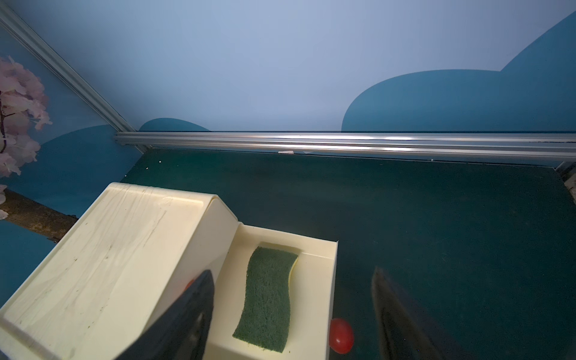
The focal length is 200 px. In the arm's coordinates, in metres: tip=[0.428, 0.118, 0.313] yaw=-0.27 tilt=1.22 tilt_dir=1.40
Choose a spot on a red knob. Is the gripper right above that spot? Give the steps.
Red knob: at (342, 334)
Going straight down, the gripper lands at: (330, 335)
Error right in the picture ≈ 0.013 m
Error up in the picture ≈ 0.001 m
Picture right, in the arm's axes = (cos(yaw), sin(yaw)) = (cos(-0.27), sin(-0.27)) = (0.964, -0.267)
Picture up, in the arm's axes = (-sin(yaw), cos(yaw)) = (0.267, 0.964)
Move = error right · picture right + error up · picture up = 0.013 · (0.964, -0.267) + 0.001 · (0.267, 0.964) = (0.013, -0.003) m
New position = tip + move = (0.428, 0.118) + (0.013, -0.003) = (0.441, 0.115) m
Distance to move = √(0.013² + (-0.003)²) = 0.013 m
Lined up (within 0.02 m)? 0.013 < 0.02, so yes
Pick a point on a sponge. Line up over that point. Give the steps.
Sponge: at (268, 295)
Going straight down, the gripper lands at: (330, 335)
Error right in the picture ≈ -0.080 m
Error up in the picture ≈ 0.042 m
Picture right, in the arm's axes = (cos(yaw), sin(yaw)) = (cos(-0.27), sin(-0.27)) = (0.964, -0.267)
Picture up, in the arm's axes = (-sin(yaw), cos(yaw)) = (0.267, 0.964)
Move = error right · picture right + error up · picture up = -0.080 · (0.964, -0.267) + 0.042 · (0.267, 0.964) = (-0.066, 0.062) m
New position = tip + move = (0.428, 0.118) + (-0.066, 0.062) = (0.362, 0.180) m
Distance to move = √((-0.066)² + 0.062²) = 0.091 m
Lined up to begin with (within 0.02 m)? 0.091 ≥ 0.02, so no
